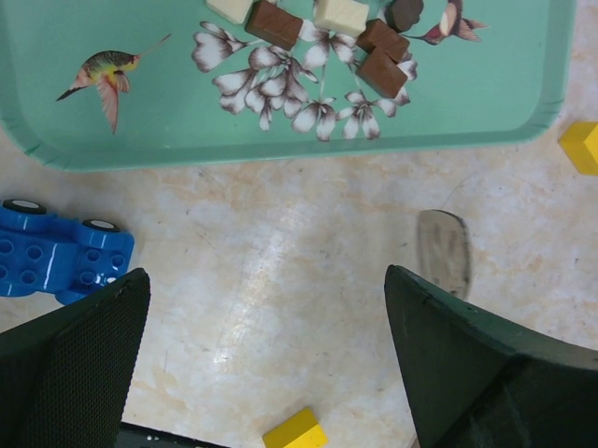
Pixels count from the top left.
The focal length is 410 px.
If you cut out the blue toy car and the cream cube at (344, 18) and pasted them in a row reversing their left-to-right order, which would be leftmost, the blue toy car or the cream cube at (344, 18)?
the cream cube
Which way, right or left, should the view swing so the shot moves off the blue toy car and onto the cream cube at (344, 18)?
right
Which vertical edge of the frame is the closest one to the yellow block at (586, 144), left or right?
right
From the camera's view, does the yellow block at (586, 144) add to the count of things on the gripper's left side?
no
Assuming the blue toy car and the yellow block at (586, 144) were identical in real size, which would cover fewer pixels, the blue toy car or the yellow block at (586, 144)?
the yellow block
